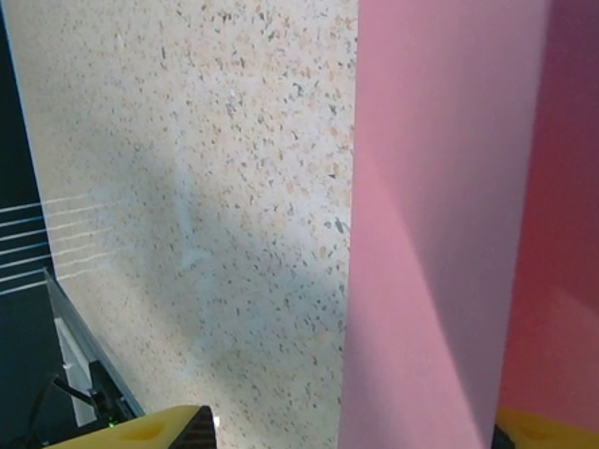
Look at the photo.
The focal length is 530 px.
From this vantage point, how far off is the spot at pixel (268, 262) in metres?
about 0.212m

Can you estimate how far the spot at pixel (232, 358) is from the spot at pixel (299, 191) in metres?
about 0.118m

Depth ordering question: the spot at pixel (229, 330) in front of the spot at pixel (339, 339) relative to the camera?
no

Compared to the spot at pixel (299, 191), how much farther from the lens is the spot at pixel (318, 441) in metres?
about 0.029m

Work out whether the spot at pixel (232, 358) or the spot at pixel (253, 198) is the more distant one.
the spot at pixel (232, 358)

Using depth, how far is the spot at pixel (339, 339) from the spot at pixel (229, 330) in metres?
about 0.092m

